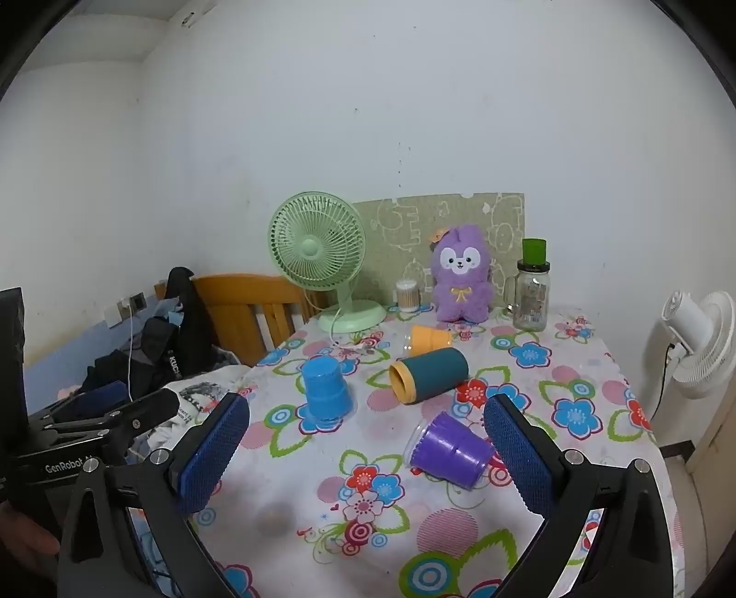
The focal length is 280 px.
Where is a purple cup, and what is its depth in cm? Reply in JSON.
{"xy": [453, 449], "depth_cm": 24.4}
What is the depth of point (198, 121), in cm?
73.1
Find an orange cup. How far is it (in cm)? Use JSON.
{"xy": [429, 339], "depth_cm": 45.9}
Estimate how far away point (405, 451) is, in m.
0.312
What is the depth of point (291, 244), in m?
0.563
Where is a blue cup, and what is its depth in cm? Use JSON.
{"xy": [325, 389], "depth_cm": 36.5}
